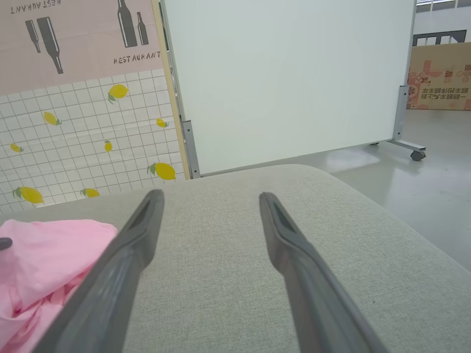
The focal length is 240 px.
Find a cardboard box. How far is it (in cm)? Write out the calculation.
Position in the image: (453, 74)
Edges: (456, 110), (458, 43)
Size in the image = sqrt((458 - 456)^2 + (110 - 43)^2) = 67 px
Real size: about 44.9 cm
Distance from the camera = focal length * real size / size in the image = 240 * 44.9 / 67 = 160.8 cm
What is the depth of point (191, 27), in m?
0.962
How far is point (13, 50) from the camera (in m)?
0.823
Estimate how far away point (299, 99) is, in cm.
113.1
